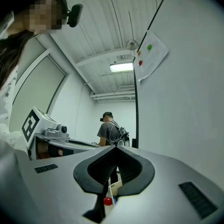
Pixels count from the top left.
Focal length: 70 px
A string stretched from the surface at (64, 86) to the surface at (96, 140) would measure 1.9 metres.
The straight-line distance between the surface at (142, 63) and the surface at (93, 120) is 2.4 metres.
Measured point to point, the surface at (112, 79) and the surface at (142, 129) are 2.2 metres apart.
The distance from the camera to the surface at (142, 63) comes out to 0.3 metres.
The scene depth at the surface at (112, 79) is 2.1 metres.
